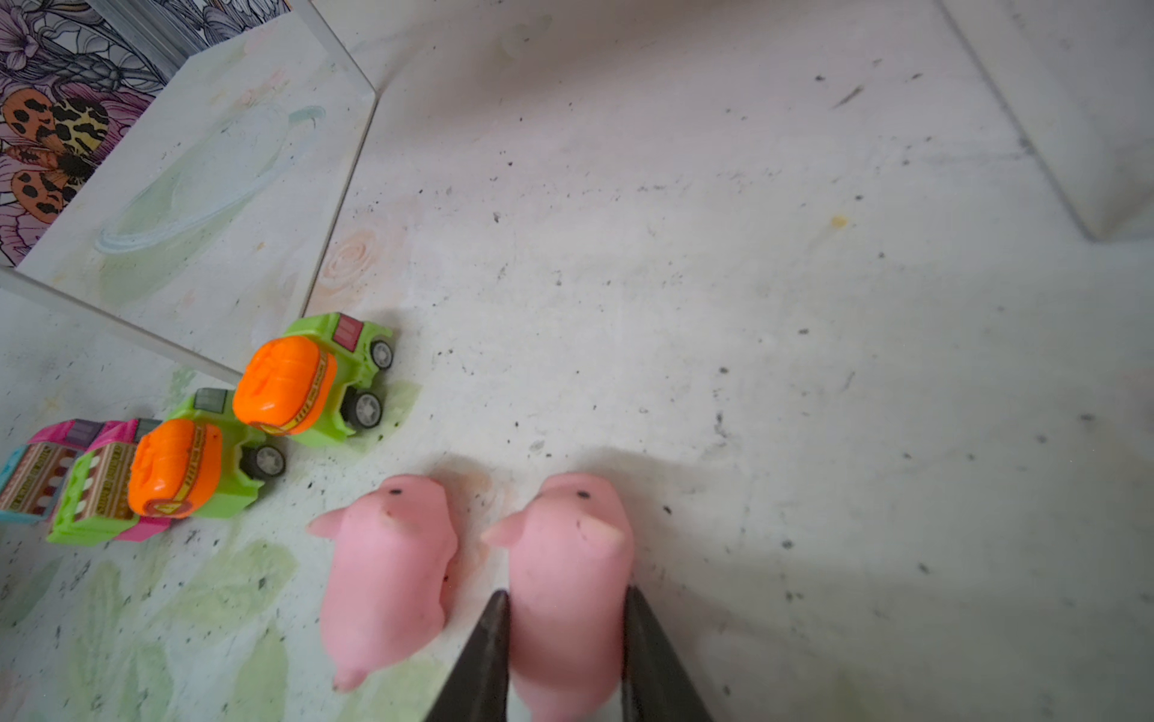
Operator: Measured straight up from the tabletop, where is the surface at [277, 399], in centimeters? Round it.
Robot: 4 cm
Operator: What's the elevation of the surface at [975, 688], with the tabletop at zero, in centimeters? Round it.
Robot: 0 cm
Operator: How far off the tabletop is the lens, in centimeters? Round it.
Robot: 11 cm
